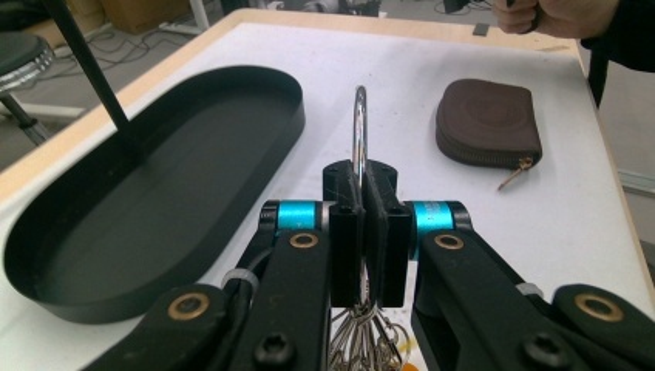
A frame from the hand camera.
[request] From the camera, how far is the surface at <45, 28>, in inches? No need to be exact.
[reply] Approximately 80 inches.
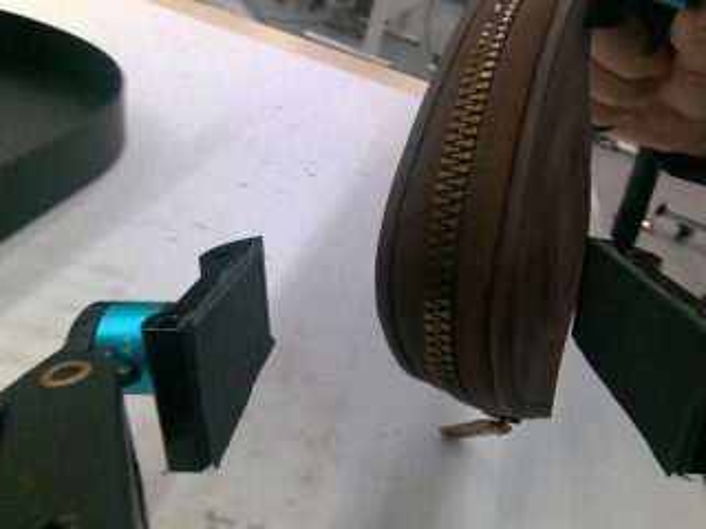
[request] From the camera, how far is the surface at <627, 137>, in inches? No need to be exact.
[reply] Approximately 10 inches.
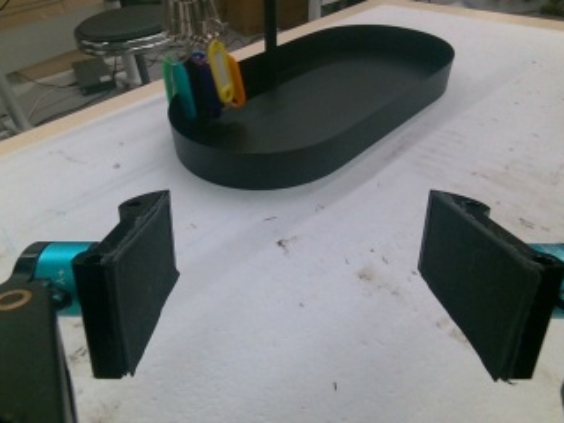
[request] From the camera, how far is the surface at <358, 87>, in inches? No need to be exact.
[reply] Approximately 15 inches.
